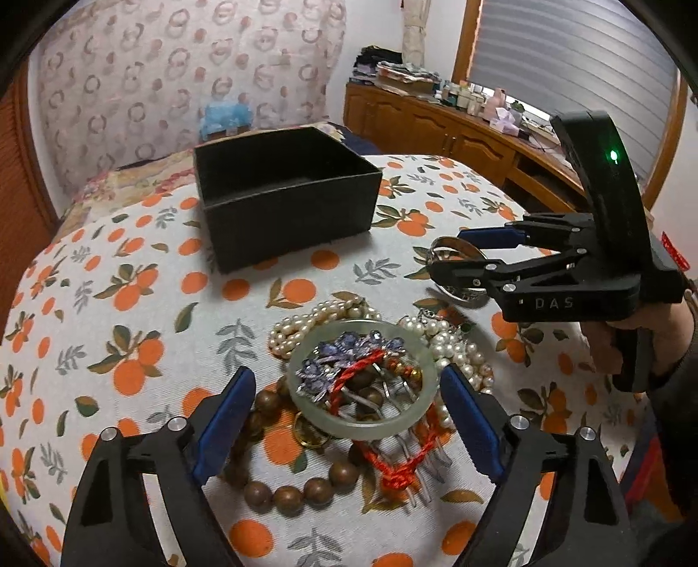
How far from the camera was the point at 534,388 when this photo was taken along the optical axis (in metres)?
0.147

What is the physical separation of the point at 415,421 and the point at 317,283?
0.111 m

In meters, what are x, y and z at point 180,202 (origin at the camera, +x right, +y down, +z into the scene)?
(-0.175, -0.098, 0.227)

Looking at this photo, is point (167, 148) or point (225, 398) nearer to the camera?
point (225, 398)

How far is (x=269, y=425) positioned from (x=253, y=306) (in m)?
0.076

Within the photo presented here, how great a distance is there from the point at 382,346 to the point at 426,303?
66 millimetres

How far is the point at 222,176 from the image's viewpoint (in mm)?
224

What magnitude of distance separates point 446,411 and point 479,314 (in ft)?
0.286

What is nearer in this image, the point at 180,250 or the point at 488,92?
the point at 180,250

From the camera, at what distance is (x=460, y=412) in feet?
0.281

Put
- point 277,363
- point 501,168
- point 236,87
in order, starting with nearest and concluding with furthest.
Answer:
point 277,363, point 501,168, point 236,87

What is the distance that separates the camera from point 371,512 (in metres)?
0.096

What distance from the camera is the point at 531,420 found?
132 mm

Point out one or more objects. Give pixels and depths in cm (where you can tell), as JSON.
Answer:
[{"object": "brown bead bracelet", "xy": [288, 493]}, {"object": "wooden dresser", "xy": [458, 126], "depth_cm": 113.8}, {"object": "purple crystal hair comb", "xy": [344, 357], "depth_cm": 11.8}, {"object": "pale green jade bangle", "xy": [362, 379]}, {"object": "empty black box", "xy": [283, 192], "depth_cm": 15.2}]

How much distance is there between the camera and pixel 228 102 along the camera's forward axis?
1396 mm

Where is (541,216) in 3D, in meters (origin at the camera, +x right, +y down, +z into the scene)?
(0.167, -0.070, 0.181)

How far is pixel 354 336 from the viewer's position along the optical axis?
13.5cm

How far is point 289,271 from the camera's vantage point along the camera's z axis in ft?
0.606
